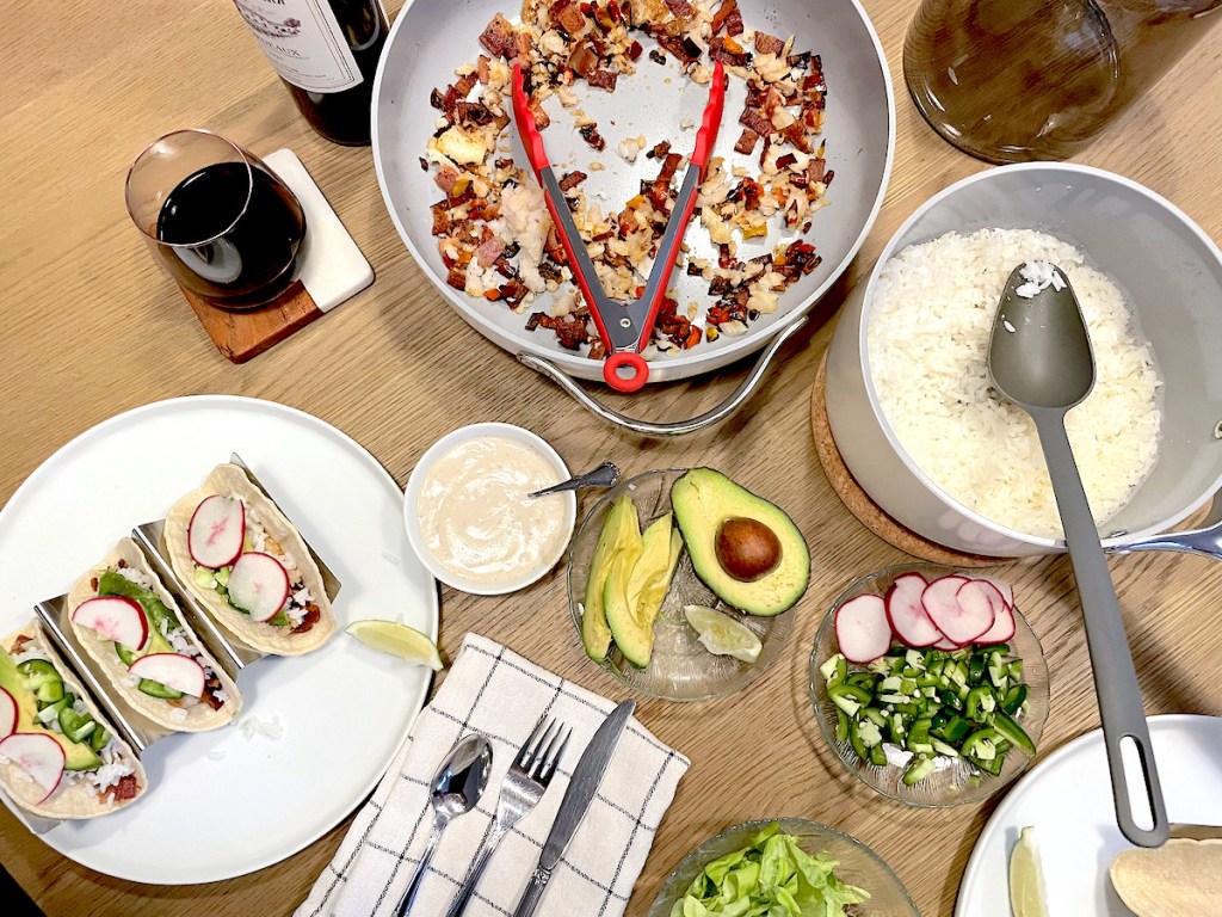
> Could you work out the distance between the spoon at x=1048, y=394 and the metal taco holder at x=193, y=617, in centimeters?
48.6 cm.
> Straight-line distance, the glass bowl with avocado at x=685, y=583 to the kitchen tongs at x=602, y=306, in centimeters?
16.1 cm.
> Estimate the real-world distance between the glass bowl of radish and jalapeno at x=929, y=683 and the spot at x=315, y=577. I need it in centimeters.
34.5 cm.
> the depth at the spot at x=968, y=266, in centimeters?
66.1 cm.
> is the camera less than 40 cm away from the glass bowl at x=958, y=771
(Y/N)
N.
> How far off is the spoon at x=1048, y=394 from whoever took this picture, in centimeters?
62.8 cm.
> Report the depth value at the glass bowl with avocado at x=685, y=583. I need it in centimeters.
68.0 cm.
